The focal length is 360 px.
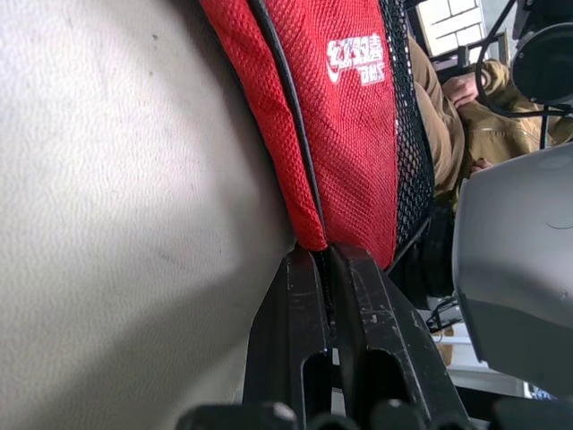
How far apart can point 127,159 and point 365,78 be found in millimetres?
72

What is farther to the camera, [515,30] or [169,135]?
[515,30]

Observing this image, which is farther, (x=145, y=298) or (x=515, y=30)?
(x=515, y=30)

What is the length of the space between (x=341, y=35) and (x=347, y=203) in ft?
0.149

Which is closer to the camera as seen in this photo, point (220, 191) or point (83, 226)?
point (83, 226)

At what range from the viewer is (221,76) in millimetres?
88

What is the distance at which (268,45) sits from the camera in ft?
0.255

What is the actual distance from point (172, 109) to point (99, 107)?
0.62 inches

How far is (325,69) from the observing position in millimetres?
84

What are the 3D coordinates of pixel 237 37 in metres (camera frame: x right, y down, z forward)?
(-0.011, -0.040, 0.076)

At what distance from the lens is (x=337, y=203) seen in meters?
0.095

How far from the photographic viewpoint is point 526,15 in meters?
0.271

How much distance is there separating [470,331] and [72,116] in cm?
22.9

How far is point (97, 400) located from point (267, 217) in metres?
0.059

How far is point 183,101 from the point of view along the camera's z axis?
80mm

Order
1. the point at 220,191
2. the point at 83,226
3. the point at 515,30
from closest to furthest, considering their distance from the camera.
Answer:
the point at 83,226 → the point at 220,191 → the point at 515,30

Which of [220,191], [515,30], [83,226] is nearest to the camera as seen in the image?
[83,226]

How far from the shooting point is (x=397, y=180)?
13.0 cm

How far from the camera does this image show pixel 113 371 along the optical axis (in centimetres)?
6.8

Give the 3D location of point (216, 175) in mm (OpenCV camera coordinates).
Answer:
(-18, -11, 87)

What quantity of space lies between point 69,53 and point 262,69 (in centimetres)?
3.8

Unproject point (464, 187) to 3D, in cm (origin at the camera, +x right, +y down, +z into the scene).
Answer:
(12.6, -2.2, 25.1)

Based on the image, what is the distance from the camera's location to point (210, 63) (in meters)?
0.086
